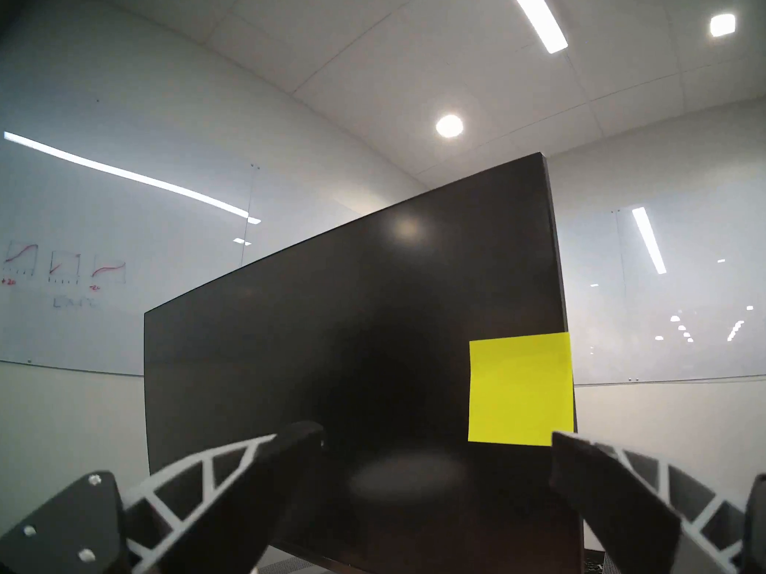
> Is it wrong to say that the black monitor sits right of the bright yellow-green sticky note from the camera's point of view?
Yes.
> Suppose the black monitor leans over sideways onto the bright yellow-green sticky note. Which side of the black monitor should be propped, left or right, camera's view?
Right.
